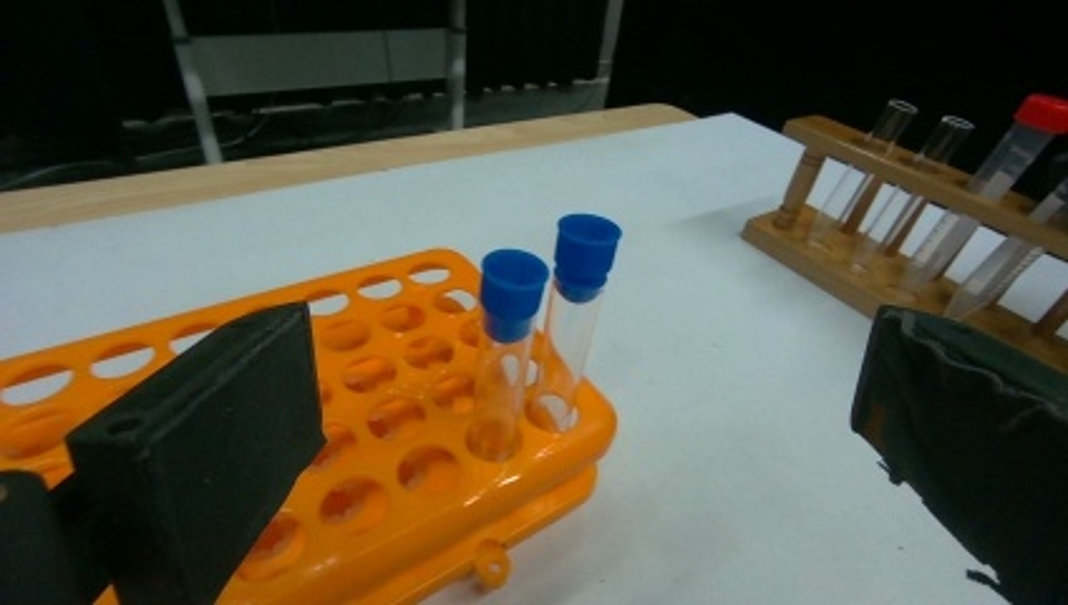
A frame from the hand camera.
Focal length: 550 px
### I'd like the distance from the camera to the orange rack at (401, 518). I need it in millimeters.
approx. 148 mm

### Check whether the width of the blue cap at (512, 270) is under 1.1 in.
yes

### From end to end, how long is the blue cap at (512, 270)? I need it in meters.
approx. 0.02 m

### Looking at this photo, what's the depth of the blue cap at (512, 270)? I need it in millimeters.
approx. 131 mm

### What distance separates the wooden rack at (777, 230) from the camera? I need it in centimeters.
approx. 37 cm

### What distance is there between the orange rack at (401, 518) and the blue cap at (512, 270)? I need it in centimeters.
approx. 7 cm

